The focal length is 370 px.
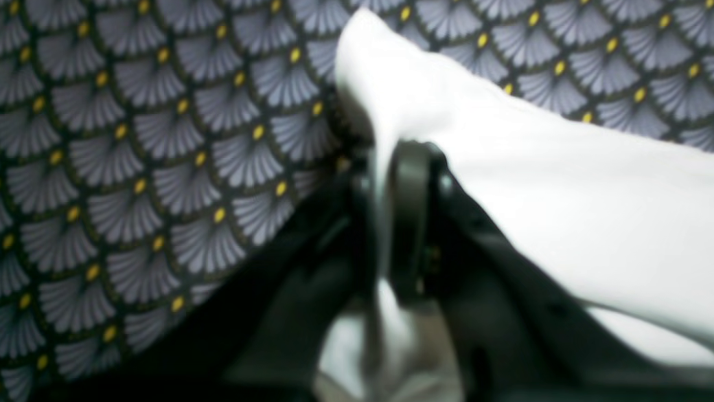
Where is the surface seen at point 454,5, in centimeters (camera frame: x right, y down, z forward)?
(4.7, -9.5, 17.5)

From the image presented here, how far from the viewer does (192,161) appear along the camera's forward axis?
0.570ft

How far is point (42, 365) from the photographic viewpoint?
0.165 metres

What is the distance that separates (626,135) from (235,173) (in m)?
0.172

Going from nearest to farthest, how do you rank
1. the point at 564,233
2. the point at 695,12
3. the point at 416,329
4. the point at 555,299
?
the point at 555,299 → the point at 416,329 → the point at 564,233 → the point at 695,12

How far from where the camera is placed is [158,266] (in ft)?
0.553

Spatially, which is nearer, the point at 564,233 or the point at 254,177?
the point at 564,233

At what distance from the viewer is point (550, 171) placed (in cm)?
14.6

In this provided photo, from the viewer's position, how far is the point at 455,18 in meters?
0.174

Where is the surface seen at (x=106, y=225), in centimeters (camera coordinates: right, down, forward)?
(-10.8, 1.0, 17.2)

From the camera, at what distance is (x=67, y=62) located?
0.606ft

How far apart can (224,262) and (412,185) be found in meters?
0.104

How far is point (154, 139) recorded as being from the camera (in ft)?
0.578

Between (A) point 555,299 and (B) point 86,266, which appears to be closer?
(A) point 555,299

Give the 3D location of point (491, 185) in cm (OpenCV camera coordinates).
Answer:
(5.4, -0.6, 14.5)

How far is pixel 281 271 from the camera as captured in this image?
0.071 meters

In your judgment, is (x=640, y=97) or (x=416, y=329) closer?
(x=416, y=329)

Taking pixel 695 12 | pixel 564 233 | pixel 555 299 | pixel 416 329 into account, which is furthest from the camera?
pixel 695 12

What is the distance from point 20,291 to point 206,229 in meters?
0.081

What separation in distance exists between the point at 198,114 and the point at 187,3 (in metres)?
0.057

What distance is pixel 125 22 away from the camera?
0.608ft

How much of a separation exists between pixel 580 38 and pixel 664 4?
0.048m

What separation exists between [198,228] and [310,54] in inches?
3.69
